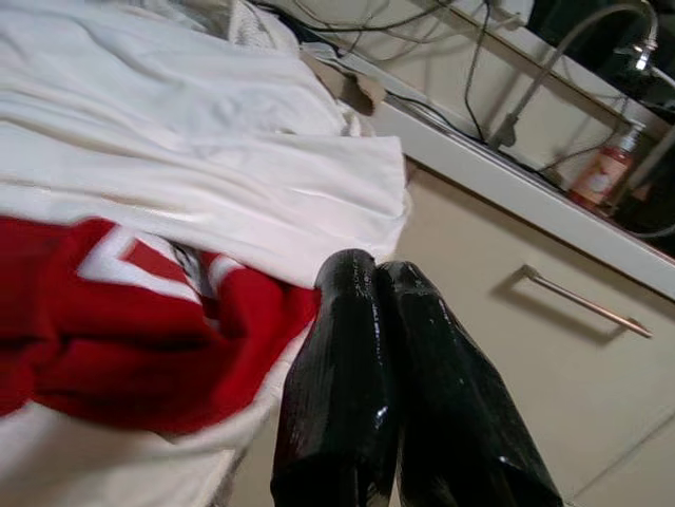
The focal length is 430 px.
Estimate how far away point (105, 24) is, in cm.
24.6
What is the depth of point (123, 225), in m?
0.137
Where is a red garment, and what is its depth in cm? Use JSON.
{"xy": [116, 338], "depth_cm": 13.0}
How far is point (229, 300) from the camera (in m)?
0.160
